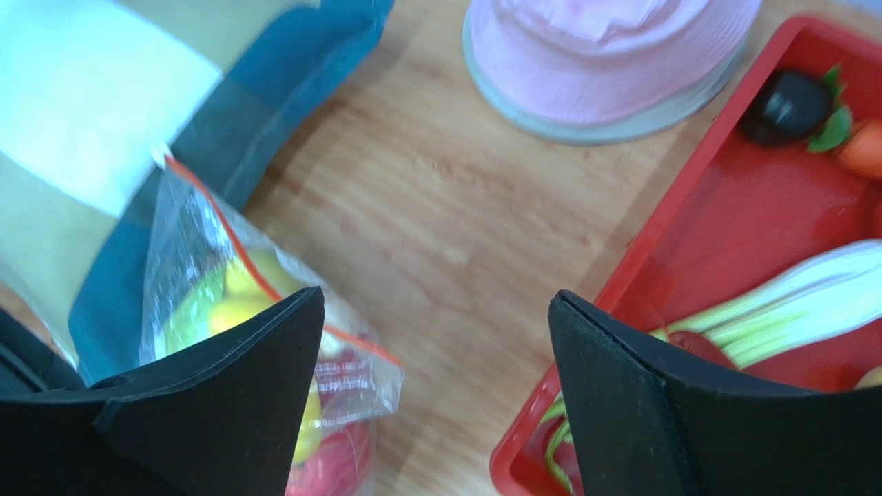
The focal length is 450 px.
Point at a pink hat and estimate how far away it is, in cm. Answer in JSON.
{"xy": [583, 59], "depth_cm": 35.8}
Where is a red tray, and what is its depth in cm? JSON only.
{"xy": [761, 207], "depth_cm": 39.3}
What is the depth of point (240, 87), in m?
0.35
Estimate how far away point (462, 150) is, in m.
0.44
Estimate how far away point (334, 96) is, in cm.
46.3
